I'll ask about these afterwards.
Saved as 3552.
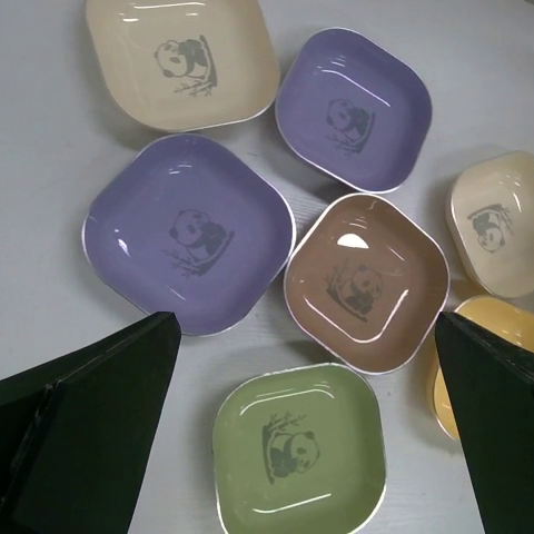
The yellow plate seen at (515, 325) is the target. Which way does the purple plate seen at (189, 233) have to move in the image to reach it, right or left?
right
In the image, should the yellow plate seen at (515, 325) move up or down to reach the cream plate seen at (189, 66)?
up
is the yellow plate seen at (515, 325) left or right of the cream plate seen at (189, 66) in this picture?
right
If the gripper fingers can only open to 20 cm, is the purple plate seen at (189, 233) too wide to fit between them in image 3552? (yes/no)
no
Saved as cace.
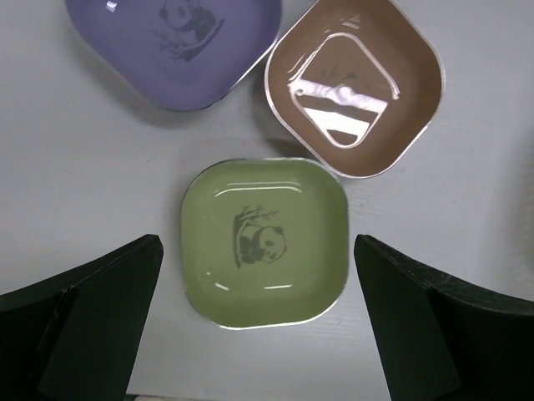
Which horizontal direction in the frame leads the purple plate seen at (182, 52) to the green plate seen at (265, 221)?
right
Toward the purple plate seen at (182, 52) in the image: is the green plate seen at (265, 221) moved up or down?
up
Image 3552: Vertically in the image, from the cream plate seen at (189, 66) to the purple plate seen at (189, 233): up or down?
down
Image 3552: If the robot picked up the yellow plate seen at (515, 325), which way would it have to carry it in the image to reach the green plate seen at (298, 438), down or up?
down
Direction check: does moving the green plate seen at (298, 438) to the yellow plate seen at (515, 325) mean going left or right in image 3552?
right
